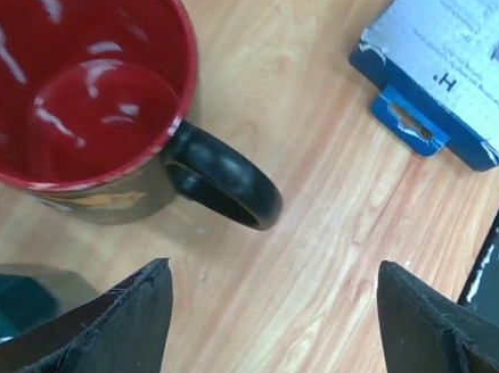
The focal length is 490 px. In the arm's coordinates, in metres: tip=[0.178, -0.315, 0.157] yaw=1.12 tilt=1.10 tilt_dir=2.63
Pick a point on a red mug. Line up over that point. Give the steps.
Red mug: at (56, 47)
Where the gripper would land: (247, 291)
Gap right in the picture ≈ -0.100 m
Gap up in the picture ≈ 0.115 m
Picture right, in the arm's axes = (cos(yaw), sin(yaw)) = (cos(1.12), sin(1.12)) = (0.436, 0.900)
Picture up, in the arm's axes = (-sin(yaw), cos(yaw)) = (-0.900, 0.436)
Move = gap right × picture right + gap up × picture up = -0.100 × (0.436, 0.900) + 0.115 × (-0.900, 0.436) = (-0.147, -0.040) m
New position = tip + move = (0.178, -0.315) + (-0.147, -0.040) = (0.031, -0.355) m
Length of the move = √((-0.147)² + (-0.040)²) = 0.152 m
Already lined up (within 0.02 m)? 0.152 ≥ 0.02, so no
